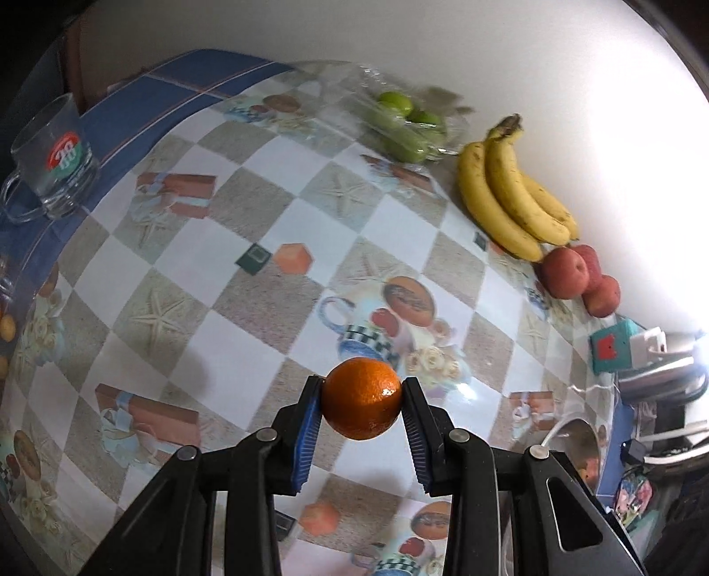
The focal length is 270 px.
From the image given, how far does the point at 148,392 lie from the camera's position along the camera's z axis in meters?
0.14

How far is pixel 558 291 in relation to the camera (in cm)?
29.6

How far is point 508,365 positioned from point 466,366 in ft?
0.20

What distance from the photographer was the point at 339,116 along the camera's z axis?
0.917 feet

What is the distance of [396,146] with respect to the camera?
0.27 meters

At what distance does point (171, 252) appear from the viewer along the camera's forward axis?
175 millimetres

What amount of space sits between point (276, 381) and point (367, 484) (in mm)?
103

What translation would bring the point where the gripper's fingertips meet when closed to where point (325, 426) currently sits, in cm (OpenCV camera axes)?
(-2.3, 4.6, 4.8)

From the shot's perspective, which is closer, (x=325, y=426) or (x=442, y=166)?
(x=325, y=426)

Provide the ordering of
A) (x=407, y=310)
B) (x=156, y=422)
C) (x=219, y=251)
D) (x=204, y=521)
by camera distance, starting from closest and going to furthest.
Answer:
(x=204, y=521) < (x=156, y=422) < (x=219, y=251) < (x=407, y=310)

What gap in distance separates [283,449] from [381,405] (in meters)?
0.04

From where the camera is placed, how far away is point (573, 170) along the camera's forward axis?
0.27m

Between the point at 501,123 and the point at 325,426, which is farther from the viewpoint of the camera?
the point at 501,123

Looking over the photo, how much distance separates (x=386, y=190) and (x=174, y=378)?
0.25 m

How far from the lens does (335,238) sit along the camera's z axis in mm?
225

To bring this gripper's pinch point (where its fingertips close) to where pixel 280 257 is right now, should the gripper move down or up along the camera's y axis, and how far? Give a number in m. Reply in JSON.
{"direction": "up", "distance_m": 0.077}

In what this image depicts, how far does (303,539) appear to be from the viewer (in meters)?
0.14

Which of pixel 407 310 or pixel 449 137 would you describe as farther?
pixel 449 137

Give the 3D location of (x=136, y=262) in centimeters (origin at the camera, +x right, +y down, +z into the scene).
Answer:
(-17.9, -4.0, 16.2)

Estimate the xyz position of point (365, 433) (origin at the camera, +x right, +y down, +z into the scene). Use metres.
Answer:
(0.003, 0.051, 0.107)

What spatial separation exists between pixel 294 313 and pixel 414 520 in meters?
0.20

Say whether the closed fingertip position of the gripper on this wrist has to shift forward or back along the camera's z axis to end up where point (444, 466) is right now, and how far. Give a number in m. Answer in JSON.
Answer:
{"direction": "back", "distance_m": 0.062}

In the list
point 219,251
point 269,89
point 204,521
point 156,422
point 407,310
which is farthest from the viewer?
point 269,89

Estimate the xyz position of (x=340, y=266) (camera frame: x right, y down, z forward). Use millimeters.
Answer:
(-15, -37, 219)

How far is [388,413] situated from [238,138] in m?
0.28

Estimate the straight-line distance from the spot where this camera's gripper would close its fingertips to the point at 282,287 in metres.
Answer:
0.10

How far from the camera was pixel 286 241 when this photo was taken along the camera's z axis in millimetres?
210
